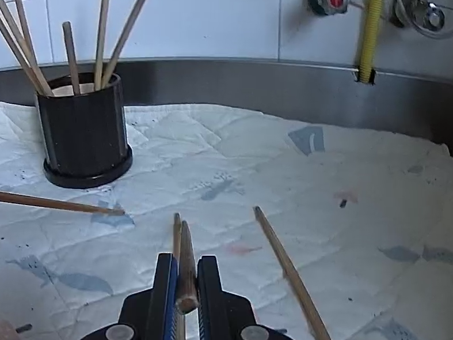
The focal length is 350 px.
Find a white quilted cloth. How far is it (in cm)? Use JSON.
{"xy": [378, 218], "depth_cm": 31.4}
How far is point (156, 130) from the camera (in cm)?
48.3
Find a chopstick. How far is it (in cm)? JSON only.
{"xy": [314, 320], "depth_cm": 22.1}
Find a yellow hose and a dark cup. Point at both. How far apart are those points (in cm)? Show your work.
Yellow hose: pixel (375, 15), depth ≈ 37.9 cm
Dark cup: pixel (87, 150), depth ≈ 38.3 cm
Gap across the image ≈ 39.9 cm
Depth gap = 38.3 - 37.9 = 0.4 cm
Total distance = √(gap across the image² + depth gap²) = √(39.9² + 0.4²) = 39.9 cm
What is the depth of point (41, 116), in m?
0.371
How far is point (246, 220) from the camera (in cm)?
33.5
